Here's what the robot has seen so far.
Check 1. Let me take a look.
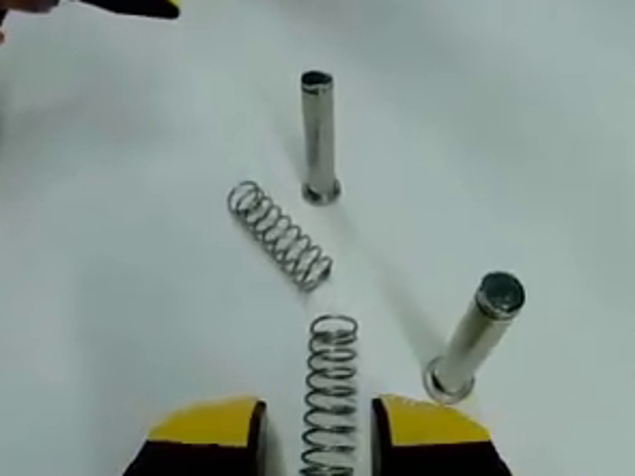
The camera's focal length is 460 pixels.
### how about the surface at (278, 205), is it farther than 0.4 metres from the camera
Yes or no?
no

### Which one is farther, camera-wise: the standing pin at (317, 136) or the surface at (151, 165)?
surface at (151, 165)

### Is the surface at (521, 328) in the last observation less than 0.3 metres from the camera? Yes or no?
yes

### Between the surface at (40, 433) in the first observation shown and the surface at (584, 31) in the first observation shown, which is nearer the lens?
surface at (40, 433) in the first observation shown

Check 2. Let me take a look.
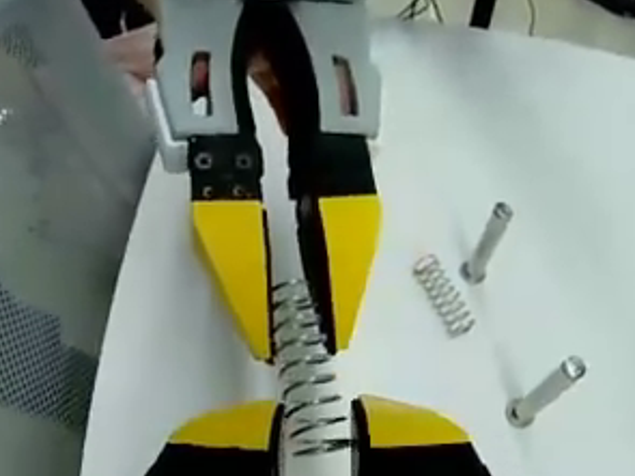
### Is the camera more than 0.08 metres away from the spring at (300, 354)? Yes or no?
yes

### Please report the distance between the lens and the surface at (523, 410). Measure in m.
0.201

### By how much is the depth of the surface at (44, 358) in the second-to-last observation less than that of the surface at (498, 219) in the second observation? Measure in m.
0.088

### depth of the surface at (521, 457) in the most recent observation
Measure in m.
0.196

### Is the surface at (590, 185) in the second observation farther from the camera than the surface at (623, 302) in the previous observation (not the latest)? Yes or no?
yes

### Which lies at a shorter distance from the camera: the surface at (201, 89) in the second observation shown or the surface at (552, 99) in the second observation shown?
surface at (201, 89) in the second observation shown

